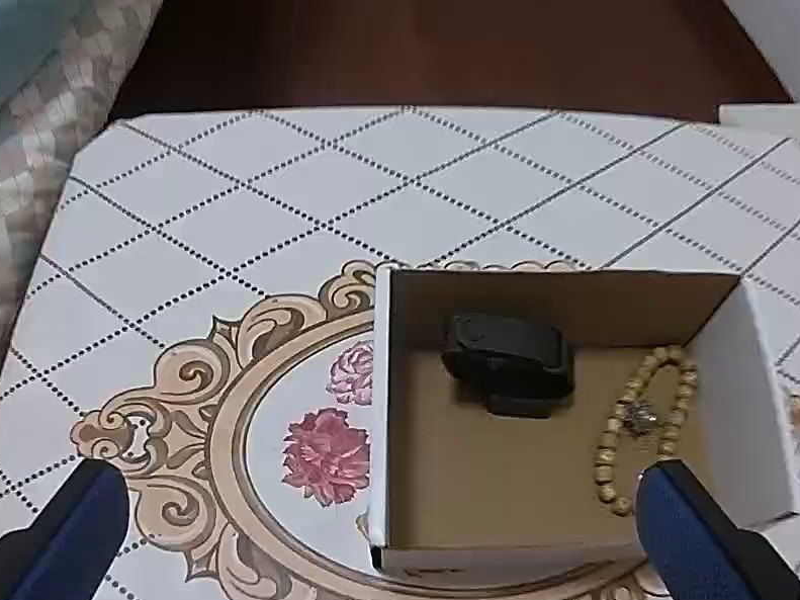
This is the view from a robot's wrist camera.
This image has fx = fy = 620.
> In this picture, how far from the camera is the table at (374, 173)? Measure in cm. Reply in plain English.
The z-distance from the camera to the table at (374, 173) is 38.9 centimeters.
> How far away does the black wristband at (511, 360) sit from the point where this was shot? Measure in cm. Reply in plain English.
The distance between the lens and the black wristband at (511, 360) is 26.7 centimeters.
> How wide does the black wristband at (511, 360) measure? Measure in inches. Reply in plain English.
The black wristband at (511, 360) is approximately 2.4 inches in width.
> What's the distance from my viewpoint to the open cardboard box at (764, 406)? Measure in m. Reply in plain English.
From the lens, the open cardboard box at (764, 406) is about 0.238 meters away.
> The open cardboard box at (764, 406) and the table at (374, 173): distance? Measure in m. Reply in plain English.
The direct distance between the open cardboard box at (764, 406) and the table at (374, 173) works out to 0.264 meters.
